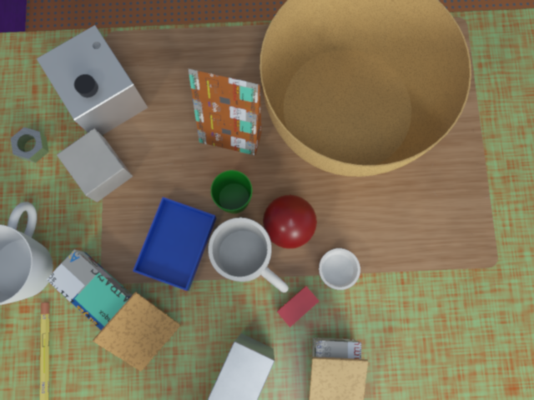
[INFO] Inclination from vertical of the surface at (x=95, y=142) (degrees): 90
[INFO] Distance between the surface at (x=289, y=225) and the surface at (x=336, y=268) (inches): 3.9
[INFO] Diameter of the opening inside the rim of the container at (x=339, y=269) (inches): 1.8
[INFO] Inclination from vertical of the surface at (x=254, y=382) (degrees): 90
